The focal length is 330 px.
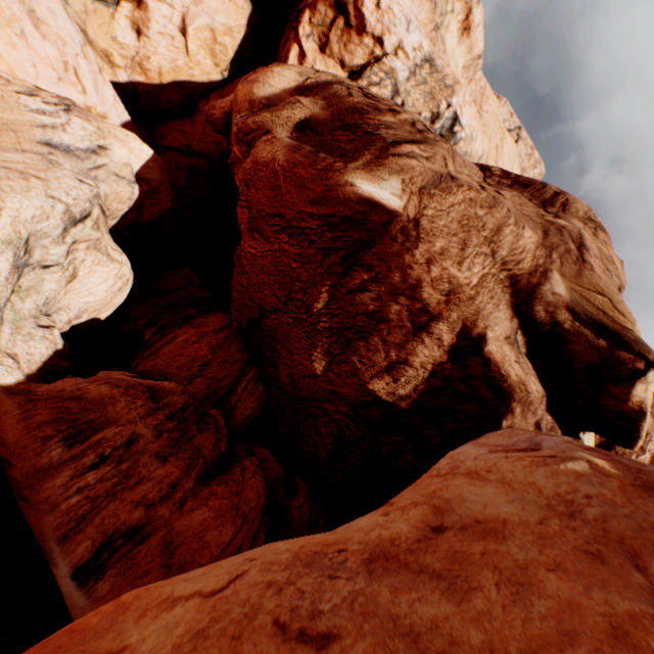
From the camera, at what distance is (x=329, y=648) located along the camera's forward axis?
9.75 feet

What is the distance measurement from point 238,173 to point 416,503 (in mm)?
11955

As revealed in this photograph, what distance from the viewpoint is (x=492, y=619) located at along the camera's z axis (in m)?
3.45

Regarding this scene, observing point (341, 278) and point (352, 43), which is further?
point (352, 43)

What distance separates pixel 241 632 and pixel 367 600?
4.30 ft

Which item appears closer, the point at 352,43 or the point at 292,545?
the point at 292,545

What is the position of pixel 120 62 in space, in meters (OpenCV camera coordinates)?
(-13.46, -17.18, 21.27)

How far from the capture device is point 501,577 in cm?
393

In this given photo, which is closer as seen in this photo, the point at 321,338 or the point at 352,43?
the point at 321,338

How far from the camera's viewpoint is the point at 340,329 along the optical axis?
10.7 meters

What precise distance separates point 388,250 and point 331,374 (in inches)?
179

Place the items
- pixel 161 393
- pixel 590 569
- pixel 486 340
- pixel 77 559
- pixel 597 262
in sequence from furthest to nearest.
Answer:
pixel 597 262 → pixel 486 340 → pixel 161 393 → pixel 77 559 → pixel 590 569

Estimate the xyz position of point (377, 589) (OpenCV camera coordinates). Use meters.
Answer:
(0.56, 2.90, 3.62)

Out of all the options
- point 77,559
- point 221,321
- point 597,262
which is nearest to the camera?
point 77,559

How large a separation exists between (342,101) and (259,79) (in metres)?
4.85

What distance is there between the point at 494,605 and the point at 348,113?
14.6 m

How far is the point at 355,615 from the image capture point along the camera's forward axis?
3.29 metres

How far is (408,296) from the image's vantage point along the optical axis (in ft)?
32.1

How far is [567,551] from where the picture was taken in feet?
14.0

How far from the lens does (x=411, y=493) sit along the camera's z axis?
5531 millimetres

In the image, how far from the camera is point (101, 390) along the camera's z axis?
24.5 ft

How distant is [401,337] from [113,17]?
27.1 m

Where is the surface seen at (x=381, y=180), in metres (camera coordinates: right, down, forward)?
(1.61, -4.31, 9.62)
